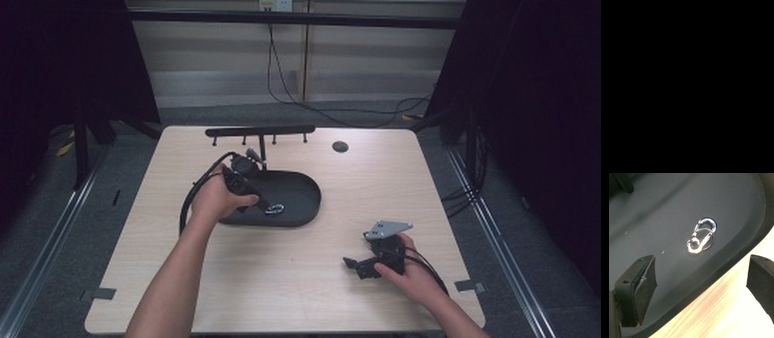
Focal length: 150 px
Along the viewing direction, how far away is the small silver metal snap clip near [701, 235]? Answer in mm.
The range from the camera to the small silver metal snap clip near [701, 235] is 183 millimetres.
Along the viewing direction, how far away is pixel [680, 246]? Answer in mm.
The range from the camera to pixel [680, 246] is 178 millimetres.
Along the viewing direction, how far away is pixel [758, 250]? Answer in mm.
The range from the camera to pixel [758, 250] is 191 millimetres.
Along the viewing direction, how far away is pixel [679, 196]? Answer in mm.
The range from the camera to pixel [679, 196] is 184 millimetres.
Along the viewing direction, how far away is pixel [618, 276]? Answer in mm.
The range from the camera to pixel [618, 276] is 167 millimetres.
